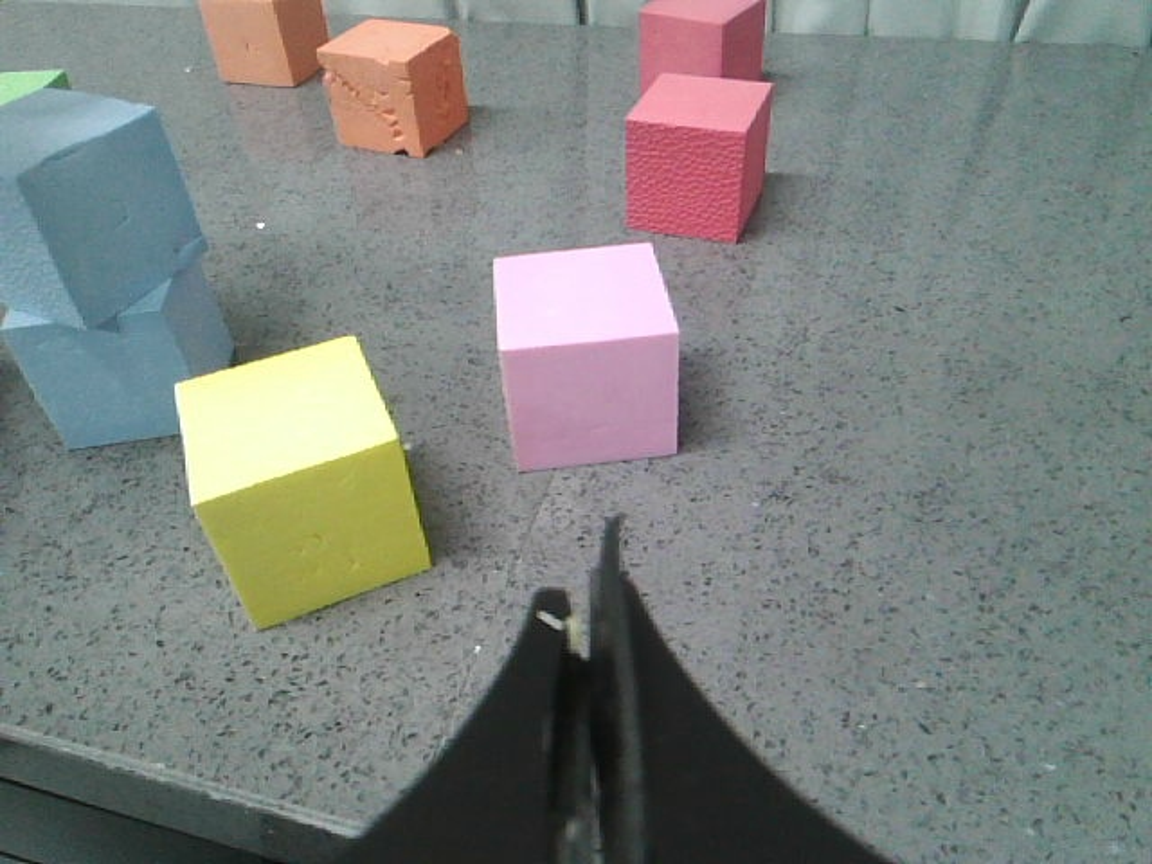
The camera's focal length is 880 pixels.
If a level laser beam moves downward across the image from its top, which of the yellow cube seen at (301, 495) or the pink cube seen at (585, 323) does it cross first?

the pink cube

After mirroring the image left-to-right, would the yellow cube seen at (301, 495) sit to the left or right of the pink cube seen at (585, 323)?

right

